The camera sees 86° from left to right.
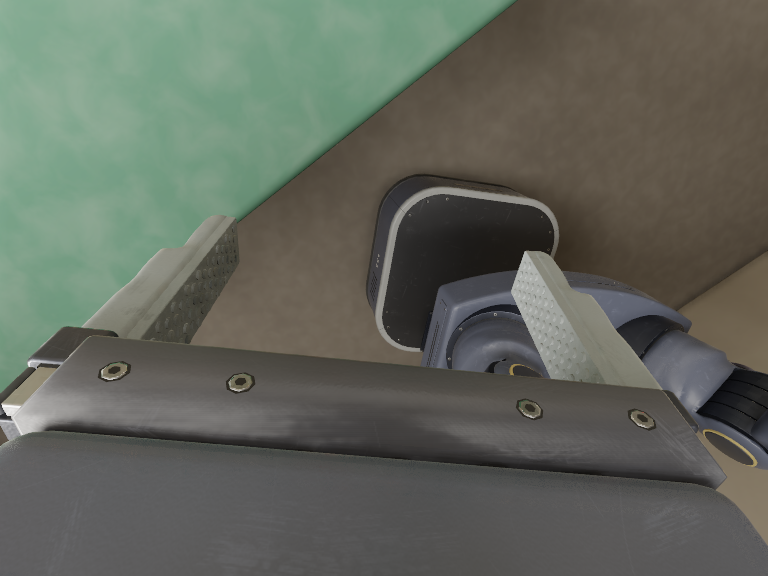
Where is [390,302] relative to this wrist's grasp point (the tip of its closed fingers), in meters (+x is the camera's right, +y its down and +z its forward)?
(0.019, 0.052, 0.945)

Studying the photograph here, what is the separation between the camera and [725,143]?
1.376 m

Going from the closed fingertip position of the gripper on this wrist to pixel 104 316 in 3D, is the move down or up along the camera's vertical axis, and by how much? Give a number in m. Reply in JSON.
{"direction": "down", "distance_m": 0.019}

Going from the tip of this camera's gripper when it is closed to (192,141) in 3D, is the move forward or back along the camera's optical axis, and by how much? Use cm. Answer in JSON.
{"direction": "forward", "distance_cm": 26.3}

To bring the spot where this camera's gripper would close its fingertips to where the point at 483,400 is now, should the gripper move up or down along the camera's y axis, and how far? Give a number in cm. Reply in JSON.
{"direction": "down", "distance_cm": 3.3}

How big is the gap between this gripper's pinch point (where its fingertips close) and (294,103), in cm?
33.4

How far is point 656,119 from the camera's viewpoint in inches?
51.04

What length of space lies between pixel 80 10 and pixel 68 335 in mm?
432

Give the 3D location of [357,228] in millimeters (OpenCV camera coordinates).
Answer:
(-82, -183, 1267)

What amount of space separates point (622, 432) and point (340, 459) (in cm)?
4.9

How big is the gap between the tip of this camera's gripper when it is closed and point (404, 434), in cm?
10.5

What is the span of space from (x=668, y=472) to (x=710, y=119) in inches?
67.61

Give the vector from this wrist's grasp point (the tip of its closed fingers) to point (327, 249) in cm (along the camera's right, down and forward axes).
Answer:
(-17.4, -10.7, 111.4)

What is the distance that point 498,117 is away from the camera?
1204mm

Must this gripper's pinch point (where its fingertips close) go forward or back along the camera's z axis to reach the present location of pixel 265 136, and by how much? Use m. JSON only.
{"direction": "forward", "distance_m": 0.274}

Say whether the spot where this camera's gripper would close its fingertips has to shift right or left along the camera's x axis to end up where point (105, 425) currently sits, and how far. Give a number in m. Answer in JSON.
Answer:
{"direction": "left", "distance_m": 0.039}

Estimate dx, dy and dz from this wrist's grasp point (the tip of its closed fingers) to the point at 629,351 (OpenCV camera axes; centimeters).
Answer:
(6.8, 3.0, -5.1)

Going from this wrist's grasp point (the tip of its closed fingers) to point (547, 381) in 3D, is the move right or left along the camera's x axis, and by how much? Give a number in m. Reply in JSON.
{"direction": "right", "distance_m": 0.033}

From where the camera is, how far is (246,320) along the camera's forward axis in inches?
52.27

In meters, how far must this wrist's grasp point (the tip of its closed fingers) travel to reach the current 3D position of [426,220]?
0.887
